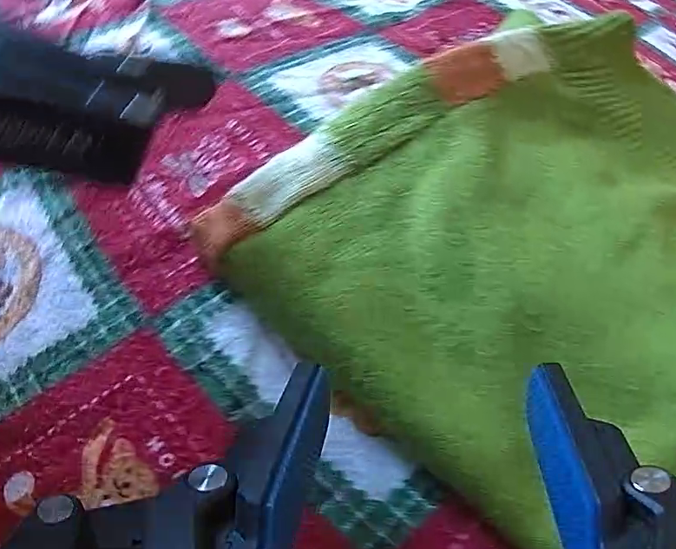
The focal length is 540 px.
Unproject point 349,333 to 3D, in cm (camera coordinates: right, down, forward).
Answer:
(0.3, 1.7, 15.4)

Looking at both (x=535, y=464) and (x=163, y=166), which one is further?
(x=163, y=166)

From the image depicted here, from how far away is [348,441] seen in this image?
0.146 metres

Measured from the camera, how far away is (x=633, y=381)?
139 millimetres

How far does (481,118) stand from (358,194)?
0.217 feet

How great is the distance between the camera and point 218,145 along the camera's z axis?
211 millimetres

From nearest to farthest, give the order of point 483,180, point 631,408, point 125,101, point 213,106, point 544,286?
point 125,101 → point 631,408 → point 544,286 → point 483,180 → point 213,106

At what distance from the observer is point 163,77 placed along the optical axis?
143 millimetres

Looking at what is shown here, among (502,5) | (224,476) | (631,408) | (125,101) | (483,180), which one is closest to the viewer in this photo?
(224,476)

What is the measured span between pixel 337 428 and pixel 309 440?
4.7 cm

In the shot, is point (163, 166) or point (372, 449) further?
point (163, 166)

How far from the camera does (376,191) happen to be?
180mm

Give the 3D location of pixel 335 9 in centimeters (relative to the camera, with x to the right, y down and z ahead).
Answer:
(-0.6, -16.4, 30.5)

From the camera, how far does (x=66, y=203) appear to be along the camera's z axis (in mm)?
181

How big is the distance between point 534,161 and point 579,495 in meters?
0.152

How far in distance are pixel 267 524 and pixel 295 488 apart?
15 mm

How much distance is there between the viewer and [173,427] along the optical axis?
0.140 m

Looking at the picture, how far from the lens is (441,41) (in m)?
0.296

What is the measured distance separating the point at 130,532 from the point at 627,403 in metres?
0.132

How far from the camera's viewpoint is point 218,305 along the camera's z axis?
0.547ft

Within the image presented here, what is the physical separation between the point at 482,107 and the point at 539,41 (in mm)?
64

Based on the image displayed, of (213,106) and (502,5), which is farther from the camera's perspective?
(502,5)

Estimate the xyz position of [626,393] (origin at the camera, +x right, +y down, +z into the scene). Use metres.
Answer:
(0.082, 0.036, 0.137)
